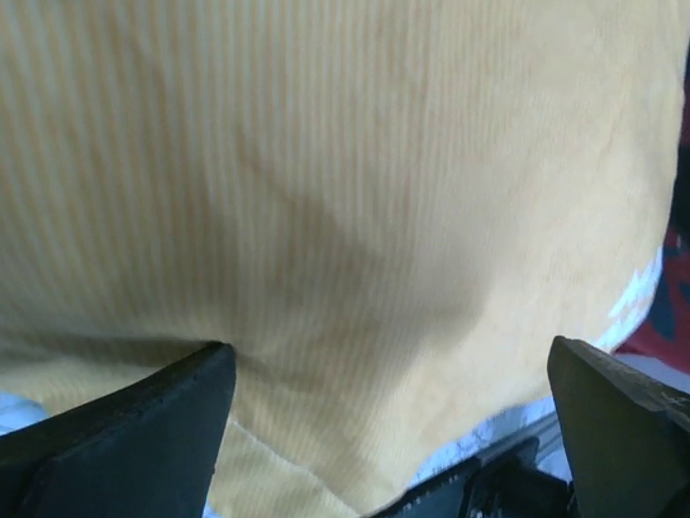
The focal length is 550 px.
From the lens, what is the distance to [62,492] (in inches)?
2.93

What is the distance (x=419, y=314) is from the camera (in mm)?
152

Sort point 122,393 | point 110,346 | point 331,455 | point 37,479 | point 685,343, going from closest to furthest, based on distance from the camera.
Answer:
point 37,479 < point 122,393 < point 110,346 < point 331,455 < point 685,343

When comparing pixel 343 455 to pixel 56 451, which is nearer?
pixel 56 451

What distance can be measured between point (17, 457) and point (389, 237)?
0.086 m

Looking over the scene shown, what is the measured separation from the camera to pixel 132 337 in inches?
5.05

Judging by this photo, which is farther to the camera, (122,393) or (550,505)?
(550,505)

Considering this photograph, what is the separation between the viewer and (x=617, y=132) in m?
0.179

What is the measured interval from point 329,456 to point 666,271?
0.462 meters

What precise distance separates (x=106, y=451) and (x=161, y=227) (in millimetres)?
44

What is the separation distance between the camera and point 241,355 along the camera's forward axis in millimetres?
142

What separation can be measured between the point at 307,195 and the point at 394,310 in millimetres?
44

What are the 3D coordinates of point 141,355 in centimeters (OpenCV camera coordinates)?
(-4.9, 2.3, 13.6)

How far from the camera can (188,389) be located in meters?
0.115

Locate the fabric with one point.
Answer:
(282, 200)

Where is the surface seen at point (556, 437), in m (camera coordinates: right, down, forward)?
(0.259, 0.219, 0.633)

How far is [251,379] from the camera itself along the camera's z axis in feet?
0.489

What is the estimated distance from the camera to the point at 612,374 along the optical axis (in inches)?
4.07
